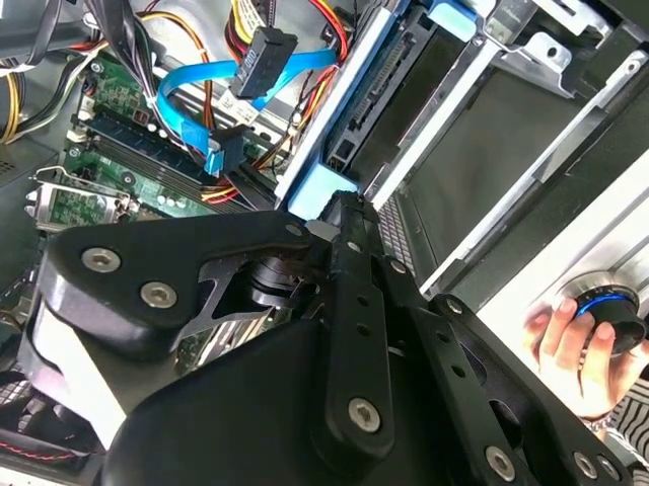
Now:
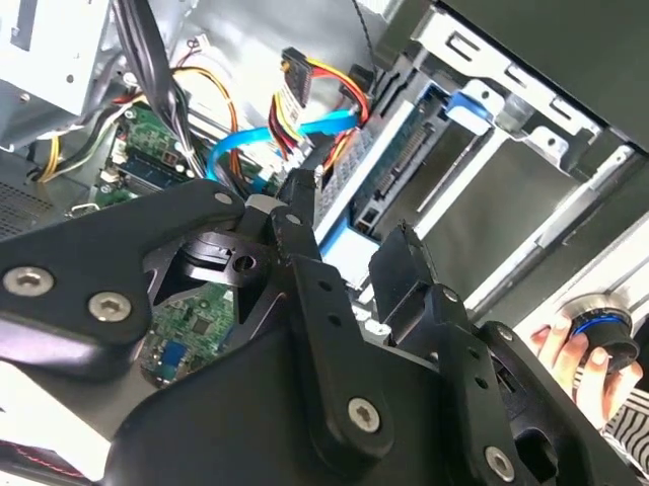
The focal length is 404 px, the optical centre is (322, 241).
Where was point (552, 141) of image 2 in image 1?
[552, 51]
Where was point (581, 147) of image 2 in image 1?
[587, 54]
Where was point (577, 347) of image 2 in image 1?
[582, 326]
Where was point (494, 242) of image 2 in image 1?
[488, 194]
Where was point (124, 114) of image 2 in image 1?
[90, 67]
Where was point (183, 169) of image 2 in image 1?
[155, 129]
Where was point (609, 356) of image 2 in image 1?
[615, 336]
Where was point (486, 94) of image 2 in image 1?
out of view
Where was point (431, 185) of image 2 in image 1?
[413, 112]
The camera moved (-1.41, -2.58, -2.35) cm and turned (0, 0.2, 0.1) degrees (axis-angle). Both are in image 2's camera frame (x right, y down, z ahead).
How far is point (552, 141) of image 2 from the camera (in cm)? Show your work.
Same point in image 1: (552, 51)
Lens distortion: small
With the camera's turn undone = (552, 51) rotated by (0, -0.2, -0.1) degrees = (550, 51)
Shift in y = 51 - 141 = -90 px
Pixels from centre = 51 - 241 = -190 px
Depth = (focal length × move down - pixels from centre × move ahead) / shift = (404 × (-2.58) - (-190) × (-2.35)) / (-90) = (-1042.32 - 446.5) / (-90) = -1488.82 / (-90) = 16.5 cm
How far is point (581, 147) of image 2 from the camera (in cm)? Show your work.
Same point in image 1: (587, 54)
Lens distortion: small
With the camera's turn undone = (587, 54) rotated by (0, -0.2, -0.1) degrees = (585, 54)
Shift in y = 54 - 147 = -93 px
Pixels from centre = 54 - 241 = -187 px
Depth = (focal length × move down - pixels from centre × move ahead) / shift = (404 × (-2.58) - (-187) × (-2.35)) / (-93) = (-1042.32 - 439.45) / (-93) = -1481.77 / (-93) = 15.9 cm
